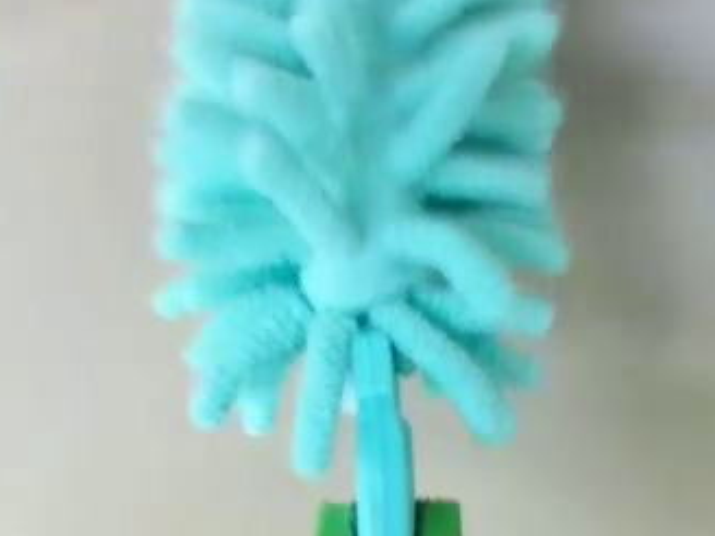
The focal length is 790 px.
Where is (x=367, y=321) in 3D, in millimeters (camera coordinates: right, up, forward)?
(1, -8, 120)

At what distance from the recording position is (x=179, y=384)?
1.104 ft

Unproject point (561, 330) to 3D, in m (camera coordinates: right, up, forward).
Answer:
(0.068, -0.020, 0.258)

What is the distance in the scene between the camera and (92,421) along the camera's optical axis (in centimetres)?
36.9

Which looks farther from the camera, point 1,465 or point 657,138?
point 1,465

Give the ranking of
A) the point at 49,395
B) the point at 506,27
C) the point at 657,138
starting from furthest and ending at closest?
the point at 49,395 > the point at 657,138 > the point at 506,27

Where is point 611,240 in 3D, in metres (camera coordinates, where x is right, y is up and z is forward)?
(0.081, 0.010, 0.245)

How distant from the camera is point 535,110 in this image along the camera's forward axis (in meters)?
0.125

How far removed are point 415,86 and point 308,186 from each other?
2.3 centimetres

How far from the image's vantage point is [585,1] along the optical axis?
235mm

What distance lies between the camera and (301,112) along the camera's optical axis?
0.381 ft

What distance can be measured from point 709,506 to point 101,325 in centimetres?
26.8

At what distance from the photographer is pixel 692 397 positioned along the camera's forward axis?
242 millimetres

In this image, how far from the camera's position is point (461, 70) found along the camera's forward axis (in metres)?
0.118

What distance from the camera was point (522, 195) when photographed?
12.4cm

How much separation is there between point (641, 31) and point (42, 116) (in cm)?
26.2

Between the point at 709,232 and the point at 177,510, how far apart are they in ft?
0.861

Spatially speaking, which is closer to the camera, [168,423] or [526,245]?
[526,245]

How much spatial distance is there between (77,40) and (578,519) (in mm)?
287

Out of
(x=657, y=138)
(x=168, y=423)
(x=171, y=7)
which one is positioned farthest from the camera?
(x=168, y=423)

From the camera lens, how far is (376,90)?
0.394ft

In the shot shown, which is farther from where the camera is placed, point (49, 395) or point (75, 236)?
point (49, 395)

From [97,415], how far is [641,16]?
0.295 metres
